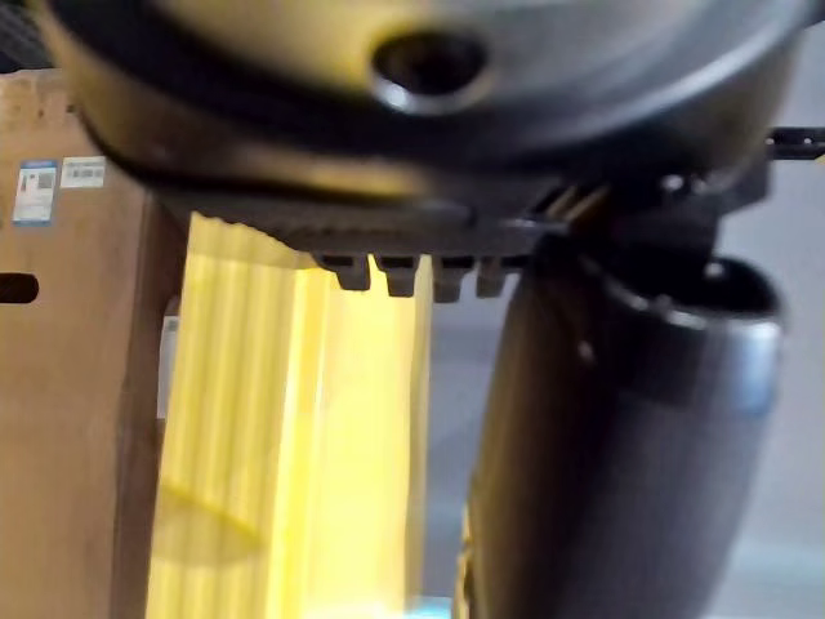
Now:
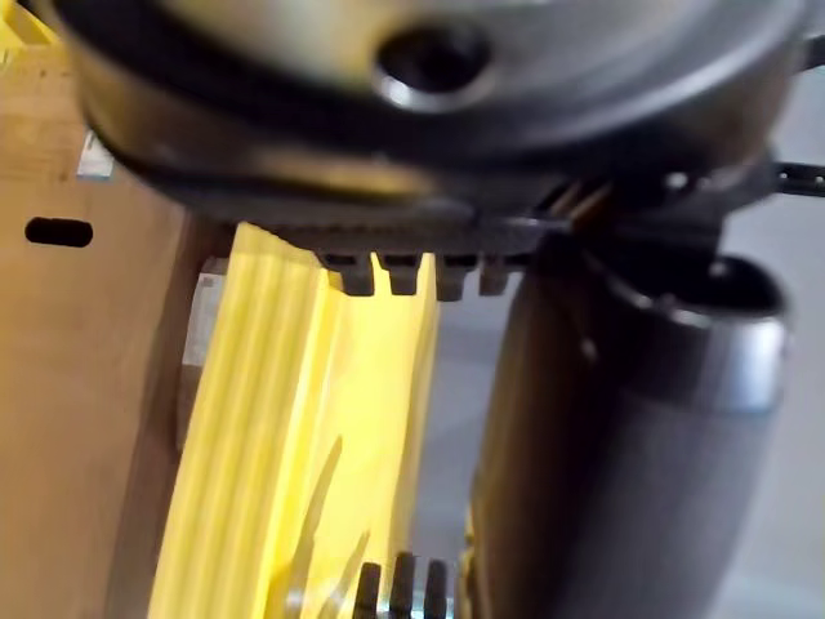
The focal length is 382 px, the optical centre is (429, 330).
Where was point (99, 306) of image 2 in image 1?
[56, 366]
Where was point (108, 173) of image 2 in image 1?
[48, 216]
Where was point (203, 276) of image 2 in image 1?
[167, 320]
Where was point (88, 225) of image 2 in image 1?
[32, 277]
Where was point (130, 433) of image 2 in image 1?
[109, 503]
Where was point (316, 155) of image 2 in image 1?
on the gripper
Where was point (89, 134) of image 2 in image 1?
[21, 174]
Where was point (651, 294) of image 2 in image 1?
on the gripper
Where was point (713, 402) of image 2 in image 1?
moved
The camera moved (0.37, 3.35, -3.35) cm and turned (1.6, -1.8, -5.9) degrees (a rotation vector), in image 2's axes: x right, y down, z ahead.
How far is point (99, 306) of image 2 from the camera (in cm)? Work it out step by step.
Same point in image 1: (56, 366)
Lens distortion: small
With the camera's turn undone = (56, 366) rotated by (-1.6, 1.8, 5.9) degrees = (76, 339)
Shift in y = 339 − 306 = 33 px
Pixels from centre = 339 − 330 = 9 px
Depth = (focal length × move down − pixels from centre × move ahead) ÷ shift = (382 × 3.35 − 9 × (-3.35)) ÷ 33 = (1279.7 − (-30.15)) ÷ 33 = 1309.85 ÷ 33 = 39.7 cm
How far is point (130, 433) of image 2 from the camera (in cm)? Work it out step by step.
Same point in image 1: (109, 503)
Lens distortion: small
With the camera's turn undone = (109, 503) rotated by (-1.6, 1.8, 5.9) degrees = (109, 478)
Shift in y = 478 − 433 = 45 px
Pixels from centre = 478 − 330 = 148 px
Depth = (focal length × move down − pixels from centre × move ahead) ÷ shift = (382 × 3.35 − 148 × (-3.35)) ÷ 45 = (1279.7 − (-495.8)) ÷ 45 = 1775.5 ÷ 45 = 39.5 cm
